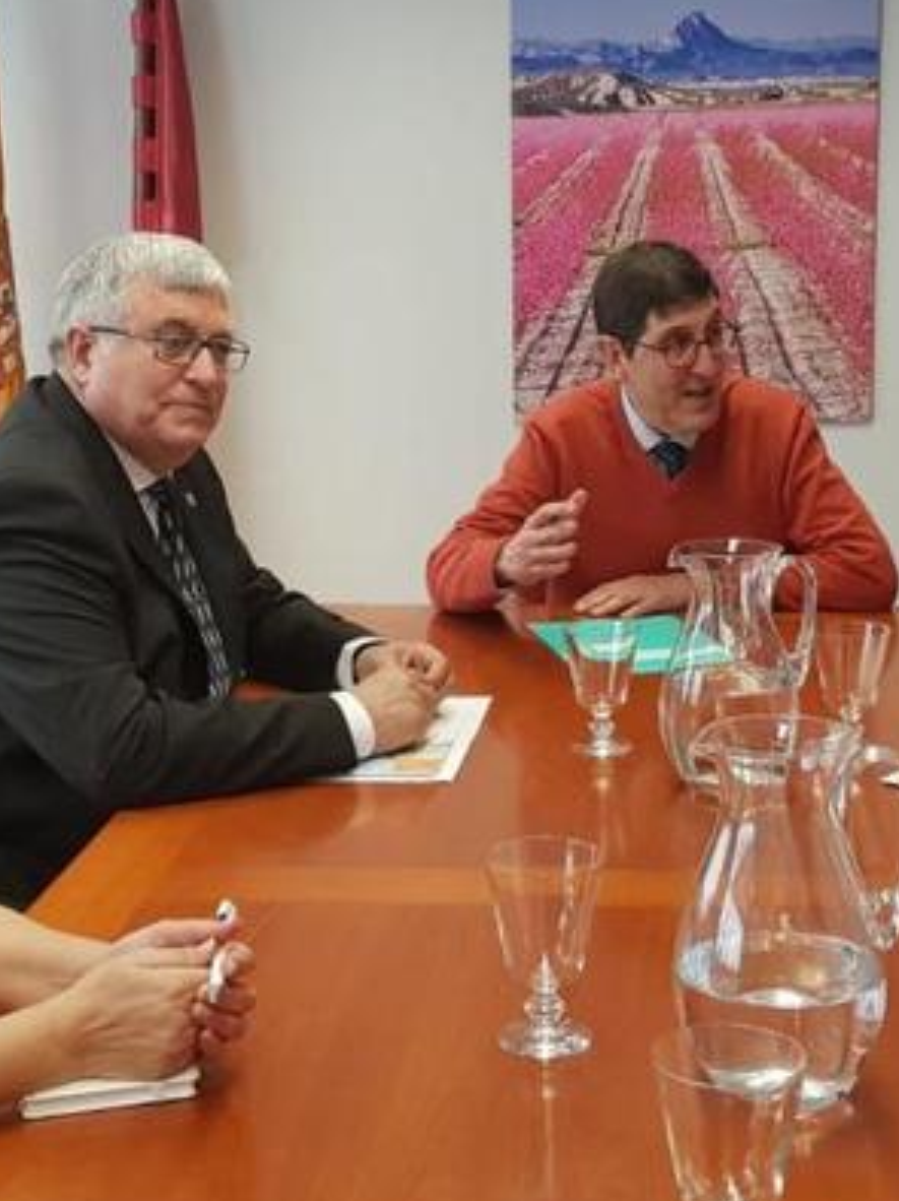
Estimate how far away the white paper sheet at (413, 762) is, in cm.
216.0
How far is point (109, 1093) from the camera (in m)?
1.350
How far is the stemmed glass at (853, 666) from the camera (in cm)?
213.1
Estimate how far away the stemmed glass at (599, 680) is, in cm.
212.9
